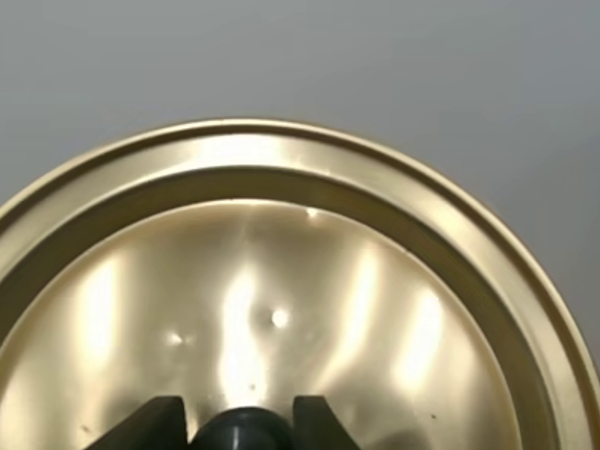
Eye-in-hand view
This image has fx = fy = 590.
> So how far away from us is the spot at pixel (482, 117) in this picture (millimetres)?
305 millimetres
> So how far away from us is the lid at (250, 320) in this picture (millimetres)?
149 millimetres
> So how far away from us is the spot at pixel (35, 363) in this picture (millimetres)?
147 millimetres
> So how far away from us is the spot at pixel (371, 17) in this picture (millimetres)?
282 millimetres
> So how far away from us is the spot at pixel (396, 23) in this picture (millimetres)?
284 millimetres
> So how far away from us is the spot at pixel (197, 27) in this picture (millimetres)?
288 millimetres
